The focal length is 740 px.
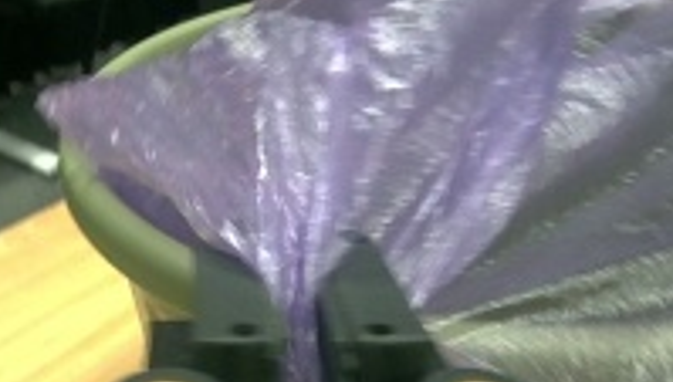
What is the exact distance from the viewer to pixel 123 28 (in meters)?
2.131

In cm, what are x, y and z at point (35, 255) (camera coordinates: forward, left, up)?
(48.0, 20.7, -4.3)

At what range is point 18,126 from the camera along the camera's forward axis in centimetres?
210.1

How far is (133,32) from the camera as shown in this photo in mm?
2168

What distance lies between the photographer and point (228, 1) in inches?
63.74

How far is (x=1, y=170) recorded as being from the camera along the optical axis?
1914 millimetres

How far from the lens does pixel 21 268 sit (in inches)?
18.35

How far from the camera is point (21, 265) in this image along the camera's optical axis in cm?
46.9

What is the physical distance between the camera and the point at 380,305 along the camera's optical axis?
8.9cm

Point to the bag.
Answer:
[451, 86]
